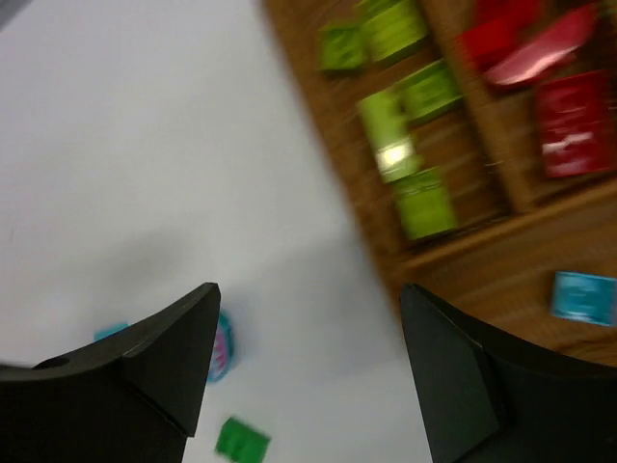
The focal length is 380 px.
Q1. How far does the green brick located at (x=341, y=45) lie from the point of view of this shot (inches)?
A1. 11.4

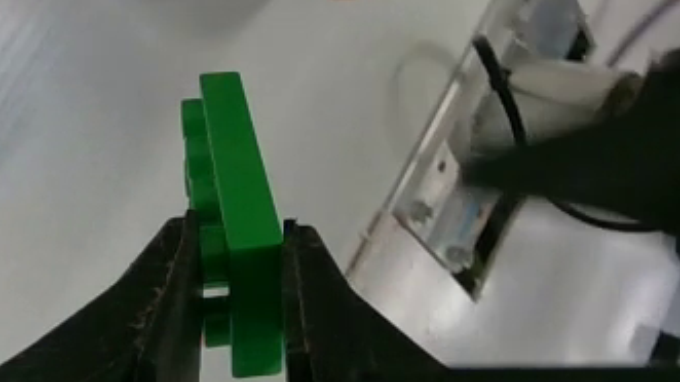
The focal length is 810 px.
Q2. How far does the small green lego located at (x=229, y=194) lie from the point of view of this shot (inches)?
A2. 5.8

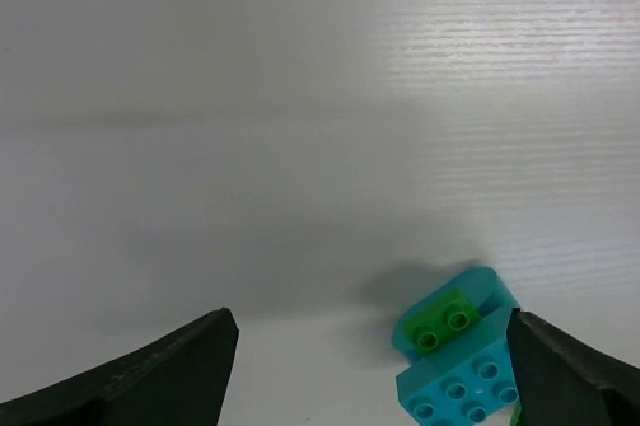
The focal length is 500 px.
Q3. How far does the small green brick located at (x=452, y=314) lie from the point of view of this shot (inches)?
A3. 8.3

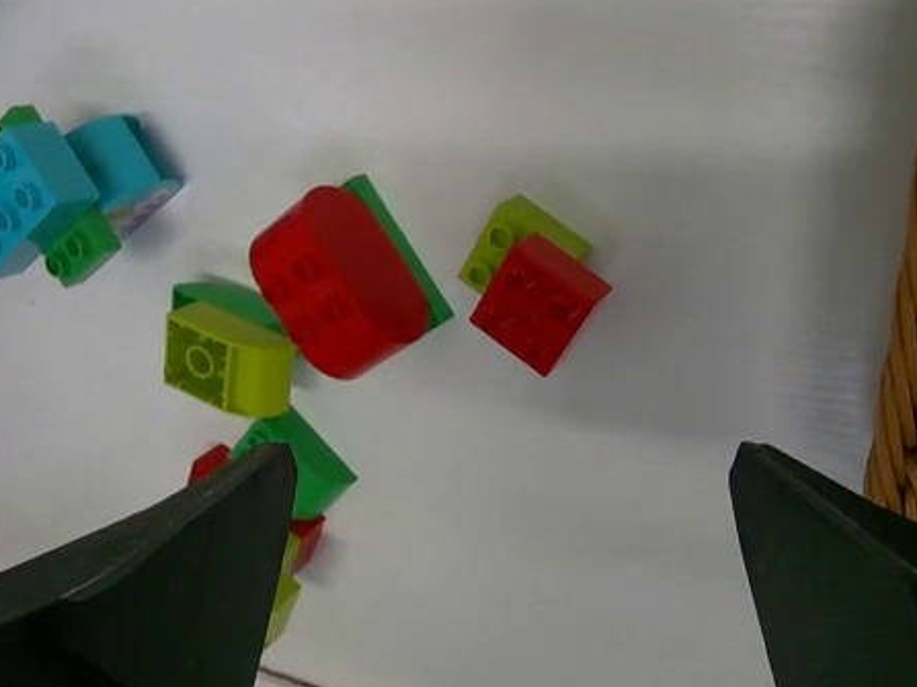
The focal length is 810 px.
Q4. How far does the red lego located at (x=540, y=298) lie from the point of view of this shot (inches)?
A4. 9.7

